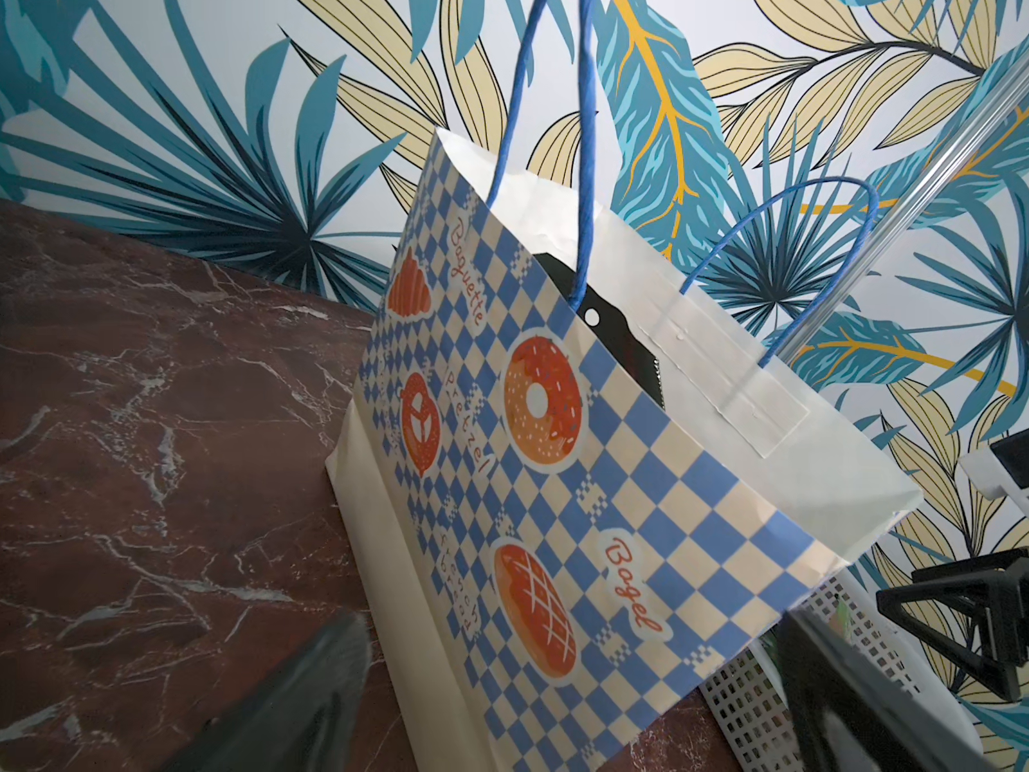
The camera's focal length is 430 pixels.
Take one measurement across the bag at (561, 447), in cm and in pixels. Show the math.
True size ≈ 31.5 cm
Opposite edges: (383, 648), (701, 291)
Size in pixels = √((701 − 383)² + (648 − 291)²) = 478 px
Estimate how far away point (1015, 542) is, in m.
0.62
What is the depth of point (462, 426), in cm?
20.4
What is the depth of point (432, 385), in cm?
22.7
